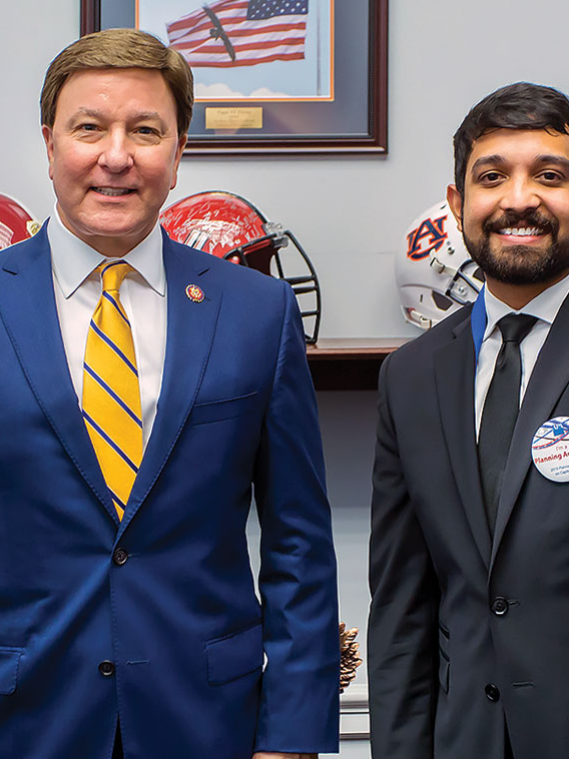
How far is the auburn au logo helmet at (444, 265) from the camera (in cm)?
235.2
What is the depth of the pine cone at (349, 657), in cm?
213.5
